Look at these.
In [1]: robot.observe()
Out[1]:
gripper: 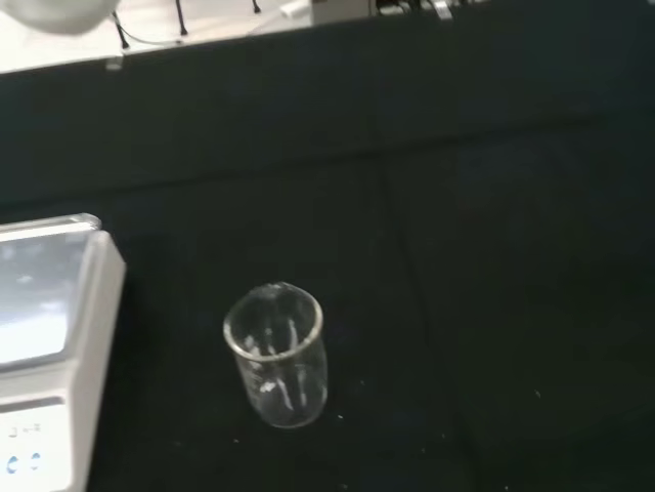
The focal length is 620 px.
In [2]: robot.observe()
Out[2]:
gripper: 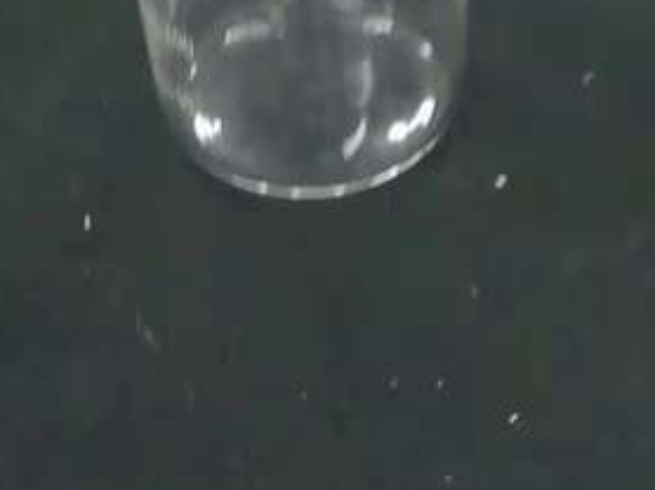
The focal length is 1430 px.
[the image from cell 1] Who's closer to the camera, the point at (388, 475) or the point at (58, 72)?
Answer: point at (388, 475)
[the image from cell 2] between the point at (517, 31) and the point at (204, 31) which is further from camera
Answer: point at (517, 31)
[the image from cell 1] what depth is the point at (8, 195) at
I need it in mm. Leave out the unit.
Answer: 722
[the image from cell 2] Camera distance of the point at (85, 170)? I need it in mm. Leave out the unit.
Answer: 289
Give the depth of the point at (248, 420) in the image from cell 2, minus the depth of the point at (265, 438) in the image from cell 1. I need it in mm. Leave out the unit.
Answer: -227
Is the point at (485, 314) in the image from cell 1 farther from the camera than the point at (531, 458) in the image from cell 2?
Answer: yes
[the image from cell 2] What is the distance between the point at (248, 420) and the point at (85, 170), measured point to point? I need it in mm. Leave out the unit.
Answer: 68
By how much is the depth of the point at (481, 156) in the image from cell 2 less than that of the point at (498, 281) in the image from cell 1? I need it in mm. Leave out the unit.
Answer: 281
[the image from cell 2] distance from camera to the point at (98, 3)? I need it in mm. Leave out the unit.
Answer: 319
